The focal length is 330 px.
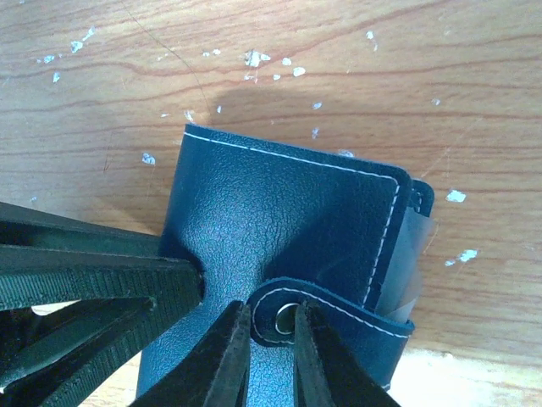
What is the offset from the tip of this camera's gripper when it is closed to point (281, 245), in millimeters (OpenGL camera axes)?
(2, 20, -1)

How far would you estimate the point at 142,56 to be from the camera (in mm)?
128

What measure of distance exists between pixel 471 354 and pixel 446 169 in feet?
0.185

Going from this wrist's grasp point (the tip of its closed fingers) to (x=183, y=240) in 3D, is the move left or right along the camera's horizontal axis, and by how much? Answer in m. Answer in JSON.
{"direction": "left", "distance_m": 0.030}

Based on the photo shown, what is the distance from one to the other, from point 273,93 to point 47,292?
0.284 feet

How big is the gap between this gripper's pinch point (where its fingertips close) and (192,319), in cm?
2.9

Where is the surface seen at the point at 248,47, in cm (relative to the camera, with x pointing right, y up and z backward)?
(-0.8, 5.3, -11.4)

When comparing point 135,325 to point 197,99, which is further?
point 197,99

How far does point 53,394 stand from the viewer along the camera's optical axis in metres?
0.085

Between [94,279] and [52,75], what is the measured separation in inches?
4.26

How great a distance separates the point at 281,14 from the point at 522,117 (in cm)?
7.9

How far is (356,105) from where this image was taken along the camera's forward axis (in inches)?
4.10

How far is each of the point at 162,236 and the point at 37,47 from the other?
10.9cm

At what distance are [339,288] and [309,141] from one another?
48 mm

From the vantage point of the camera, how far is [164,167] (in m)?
0.128

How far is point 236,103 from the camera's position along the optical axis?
0.383ft

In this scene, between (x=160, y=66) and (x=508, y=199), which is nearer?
(x=508, y=199)

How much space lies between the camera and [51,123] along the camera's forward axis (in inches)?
5.72

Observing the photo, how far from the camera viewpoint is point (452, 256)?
9.8cm

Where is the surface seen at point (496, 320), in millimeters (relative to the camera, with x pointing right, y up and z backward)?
(66, -35, -96)

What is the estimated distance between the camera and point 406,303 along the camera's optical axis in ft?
0.309

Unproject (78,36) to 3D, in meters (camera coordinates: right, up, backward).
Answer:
(-0.081, 0.069, -0.137)

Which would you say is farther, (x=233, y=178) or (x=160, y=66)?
(x=160, y=66)

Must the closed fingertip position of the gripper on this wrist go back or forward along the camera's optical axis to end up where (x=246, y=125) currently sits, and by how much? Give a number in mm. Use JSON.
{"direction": "forward", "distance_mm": 21}

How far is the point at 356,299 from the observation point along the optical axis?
90 mm
